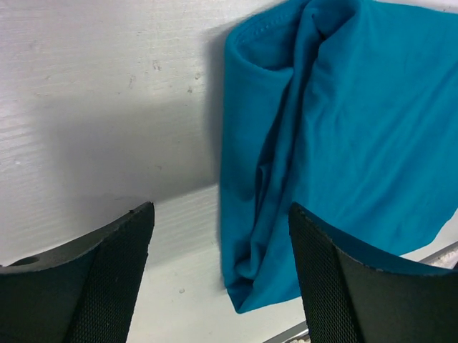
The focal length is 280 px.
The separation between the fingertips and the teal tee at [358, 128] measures ninety-seven millimetres.
